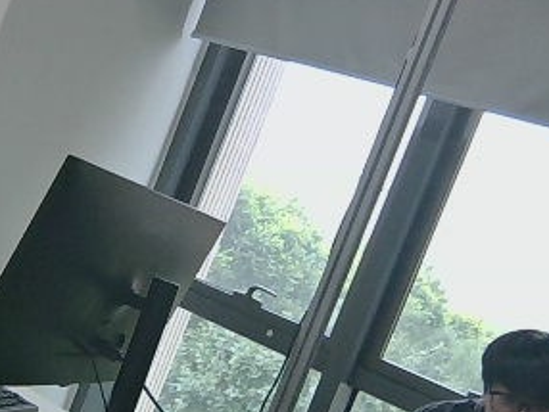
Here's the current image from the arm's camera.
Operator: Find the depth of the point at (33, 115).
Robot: 8.4 ft
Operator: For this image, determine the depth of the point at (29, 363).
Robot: 3.8 ft
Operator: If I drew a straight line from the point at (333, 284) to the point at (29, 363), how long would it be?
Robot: 1.7 ft
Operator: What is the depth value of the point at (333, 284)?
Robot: 4.8 ft
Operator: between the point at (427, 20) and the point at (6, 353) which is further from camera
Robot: the point at (427, 20)
